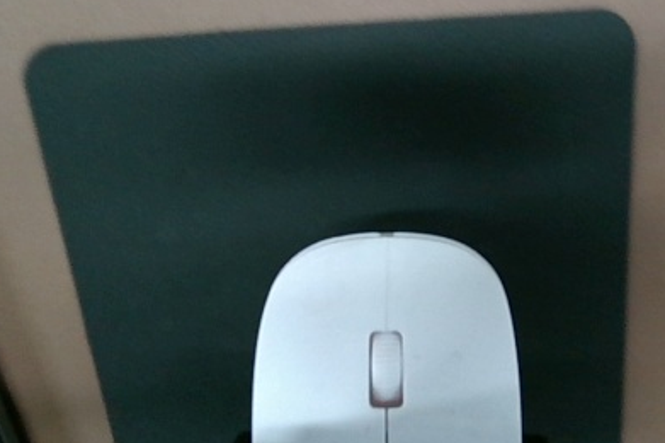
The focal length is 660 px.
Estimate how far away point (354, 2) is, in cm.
17.0
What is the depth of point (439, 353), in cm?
14.2
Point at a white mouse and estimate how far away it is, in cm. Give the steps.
Location: (386, 397)
Endpoints: (252, 425), (521, 425)
Apparent size = 521 - 252 = 269 px
True size: about 5.7 cm
Distance = focal length * true size / apparent size = 660 * 5.7 / 269 = 14.0 cm
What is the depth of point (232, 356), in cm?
20.3
